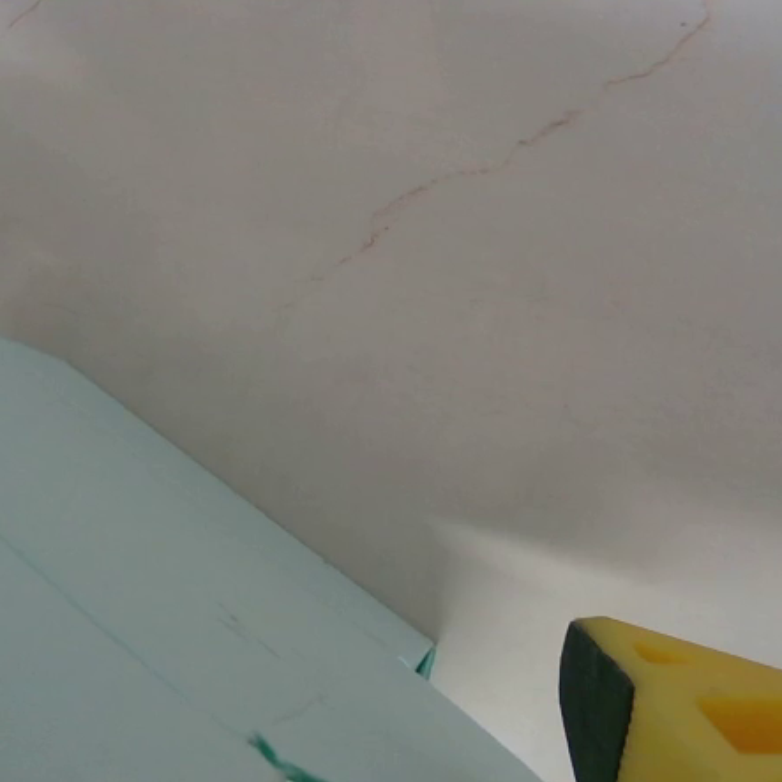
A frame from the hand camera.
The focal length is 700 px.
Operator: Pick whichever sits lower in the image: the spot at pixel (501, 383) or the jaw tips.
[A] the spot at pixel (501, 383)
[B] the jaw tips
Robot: [B]
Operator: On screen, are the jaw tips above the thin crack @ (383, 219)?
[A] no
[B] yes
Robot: [A]
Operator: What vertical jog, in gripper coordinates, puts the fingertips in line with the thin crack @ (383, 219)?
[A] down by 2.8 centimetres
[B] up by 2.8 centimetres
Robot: [B]
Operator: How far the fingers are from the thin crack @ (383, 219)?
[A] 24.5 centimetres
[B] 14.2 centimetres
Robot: [B]
